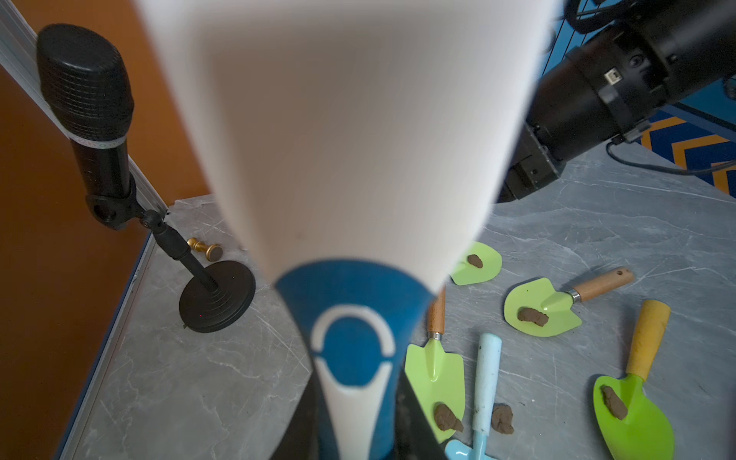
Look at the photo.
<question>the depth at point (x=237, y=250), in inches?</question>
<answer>19.0in</answer>
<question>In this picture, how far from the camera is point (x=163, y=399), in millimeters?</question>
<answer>331mm</answer>
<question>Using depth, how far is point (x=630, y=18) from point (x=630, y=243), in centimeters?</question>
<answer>45.8cm</answer>
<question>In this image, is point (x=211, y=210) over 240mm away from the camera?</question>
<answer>Yes</answer>
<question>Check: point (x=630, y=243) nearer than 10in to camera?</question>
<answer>No</answer>
